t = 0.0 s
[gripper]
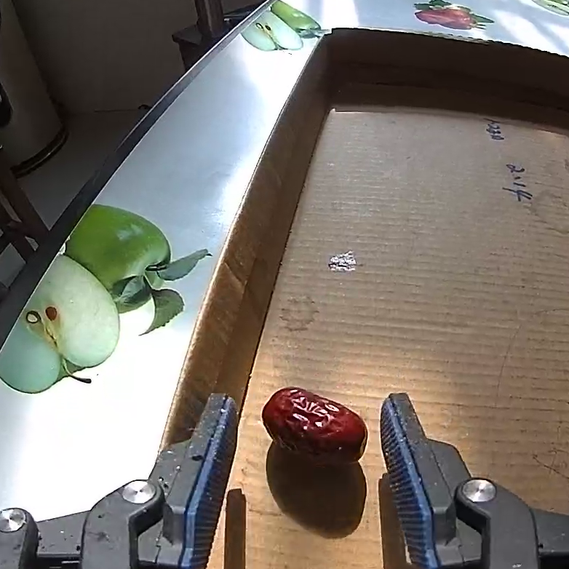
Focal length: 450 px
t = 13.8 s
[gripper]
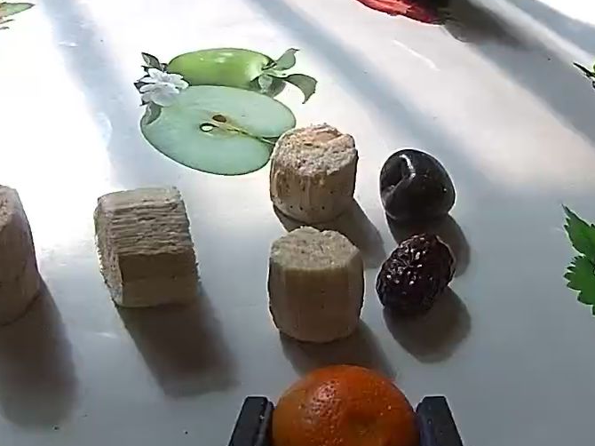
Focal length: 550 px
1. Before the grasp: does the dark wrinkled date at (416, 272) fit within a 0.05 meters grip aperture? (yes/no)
yes
